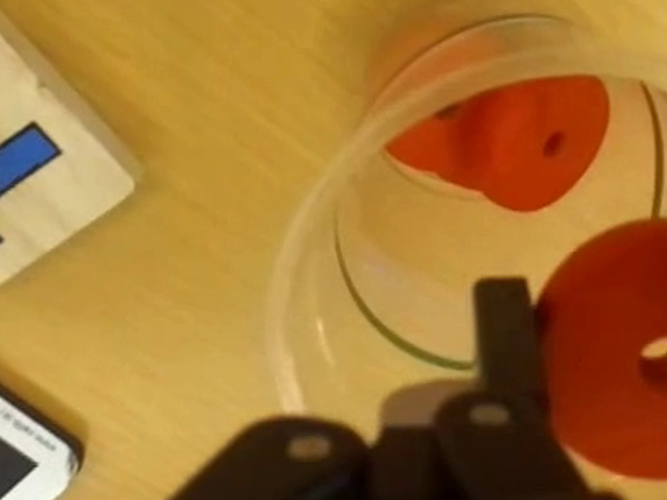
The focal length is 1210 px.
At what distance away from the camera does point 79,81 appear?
0.941 feet

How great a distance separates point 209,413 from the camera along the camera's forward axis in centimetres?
33.6

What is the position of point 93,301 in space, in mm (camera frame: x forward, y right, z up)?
(317, -61, -13)

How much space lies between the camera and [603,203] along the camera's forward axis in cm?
29.2

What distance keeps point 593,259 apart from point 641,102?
13.7 cm

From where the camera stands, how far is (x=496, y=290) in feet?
0.526

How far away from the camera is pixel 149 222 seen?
305 mm

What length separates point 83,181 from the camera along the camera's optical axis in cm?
29.0

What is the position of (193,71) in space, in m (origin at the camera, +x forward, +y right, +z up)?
(0.286, -0.032, 0.042)

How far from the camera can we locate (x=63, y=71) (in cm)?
28.6

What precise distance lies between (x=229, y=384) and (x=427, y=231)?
2.89 inches

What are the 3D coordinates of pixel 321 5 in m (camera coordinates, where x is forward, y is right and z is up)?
(0.277, -0.002, 0.056)

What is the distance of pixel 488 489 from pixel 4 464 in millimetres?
249

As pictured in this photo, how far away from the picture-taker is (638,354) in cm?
15.5

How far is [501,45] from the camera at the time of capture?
0.875 ft

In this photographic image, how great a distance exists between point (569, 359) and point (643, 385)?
0.011 m
